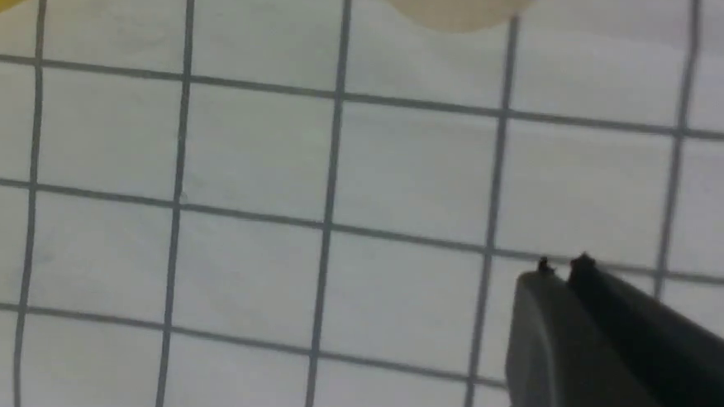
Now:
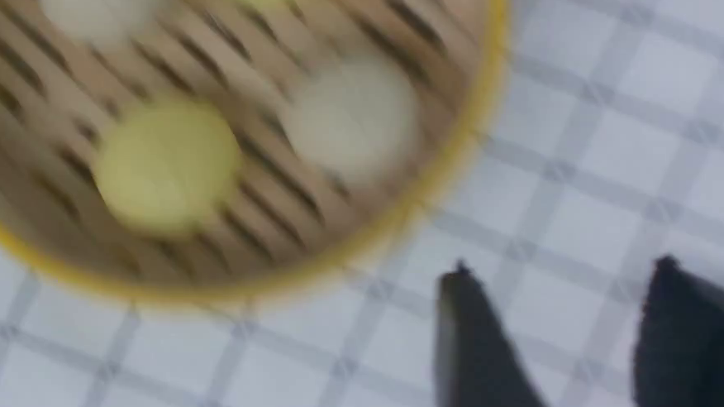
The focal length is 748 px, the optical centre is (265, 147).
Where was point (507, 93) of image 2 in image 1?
out of view
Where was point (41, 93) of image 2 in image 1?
out of view
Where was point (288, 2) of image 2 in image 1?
out of view
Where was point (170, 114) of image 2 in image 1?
out of view
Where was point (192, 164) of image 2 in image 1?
out of view
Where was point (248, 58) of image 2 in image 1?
out of view
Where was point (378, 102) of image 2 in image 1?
out of view
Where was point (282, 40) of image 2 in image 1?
out of view
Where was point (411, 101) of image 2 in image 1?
out of view
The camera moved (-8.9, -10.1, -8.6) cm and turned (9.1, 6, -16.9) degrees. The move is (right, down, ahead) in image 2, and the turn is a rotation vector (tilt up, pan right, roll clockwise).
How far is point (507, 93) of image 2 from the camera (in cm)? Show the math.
Same point in image 1: out of view, so can't triangulate
Depth ≈ 33.4 cm
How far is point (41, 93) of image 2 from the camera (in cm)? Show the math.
Same point in image 1: out of view, so can't triangulate
Depth ≈ 32.1 cm
